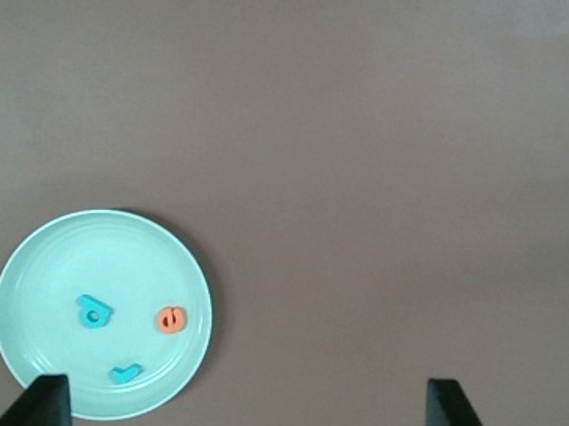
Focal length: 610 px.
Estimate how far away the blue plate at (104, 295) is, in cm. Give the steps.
True size ≈ 19.7 cm
Edge pixels: (11, 258), (198, 368)
Size in pixels = √((198 - 11)² + (368 - 258)²) = 217 px
Distance = focal length × true size / size in pixels = 610 × 19.7 / 217 = 55.4 cm
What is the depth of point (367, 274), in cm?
58.4
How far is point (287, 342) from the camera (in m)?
0.586
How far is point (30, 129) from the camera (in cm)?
55.9
